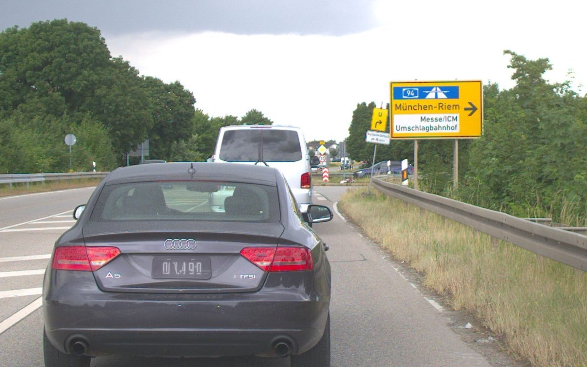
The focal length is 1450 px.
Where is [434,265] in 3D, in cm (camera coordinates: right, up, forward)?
(170, -99, 1762)

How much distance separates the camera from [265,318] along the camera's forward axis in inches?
327

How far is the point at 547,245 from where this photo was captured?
1399 centimetres

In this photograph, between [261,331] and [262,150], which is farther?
[262,150]

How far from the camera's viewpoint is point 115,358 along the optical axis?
8432 millimetres

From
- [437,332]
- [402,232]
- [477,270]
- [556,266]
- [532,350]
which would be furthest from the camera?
[402,232]

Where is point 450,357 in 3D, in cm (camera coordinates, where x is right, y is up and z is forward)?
(115, -126, 1066)

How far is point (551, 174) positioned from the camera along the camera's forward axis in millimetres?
26396

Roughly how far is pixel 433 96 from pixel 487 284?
2350 cm

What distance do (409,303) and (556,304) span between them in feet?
8.98

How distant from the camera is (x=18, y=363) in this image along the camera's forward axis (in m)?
10.2

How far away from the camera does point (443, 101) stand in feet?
123

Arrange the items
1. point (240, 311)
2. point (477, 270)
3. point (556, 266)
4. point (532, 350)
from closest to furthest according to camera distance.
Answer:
point (240, 311)
point (532, 350)
point (556, 266)
point (477, 270)

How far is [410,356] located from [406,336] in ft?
3.73

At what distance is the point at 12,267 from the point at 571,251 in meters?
8.04

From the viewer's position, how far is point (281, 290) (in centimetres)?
838

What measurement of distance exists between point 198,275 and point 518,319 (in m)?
4.03

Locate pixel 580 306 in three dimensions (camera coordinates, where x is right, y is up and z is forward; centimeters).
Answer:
(227, -97, 1156)

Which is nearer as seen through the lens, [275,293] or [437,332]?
[275,293]

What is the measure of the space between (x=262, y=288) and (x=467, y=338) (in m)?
3.85

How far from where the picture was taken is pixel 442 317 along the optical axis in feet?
42.9

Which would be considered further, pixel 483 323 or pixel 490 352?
pixel 483 323

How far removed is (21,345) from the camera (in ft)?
36.6
